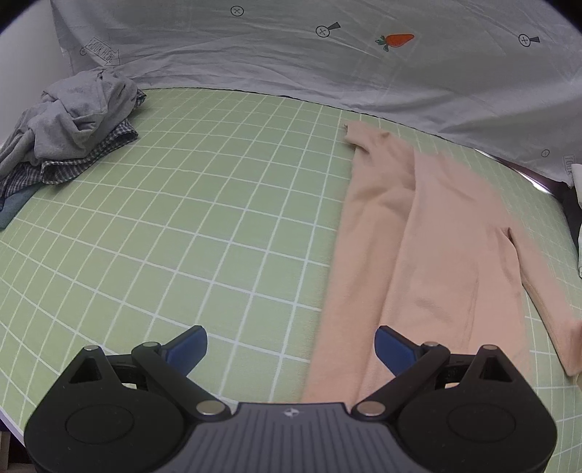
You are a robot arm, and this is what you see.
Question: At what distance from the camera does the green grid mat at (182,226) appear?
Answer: ~26.6 cm

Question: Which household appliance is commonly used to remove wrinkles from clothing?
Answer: A clothes iron

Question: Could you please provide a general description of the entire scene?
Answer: A beige garment lies on a green work surface with a white grid, and a pile of grey and checked fabric sits at the left. A pale sheet with small printed motifs, including an orange carrot, forms the backdrop. Two dark gripper fingers are visible at the bottom edge.

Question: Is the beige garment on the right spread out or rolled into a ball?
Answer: The beige garment is spread out, with some folds in it.

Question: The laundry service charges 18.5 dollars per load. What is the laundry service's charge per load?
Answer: 18.5 dollars

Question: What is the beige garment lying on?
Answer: The beige garment is lying on a green surface marked with a grid of white lines.

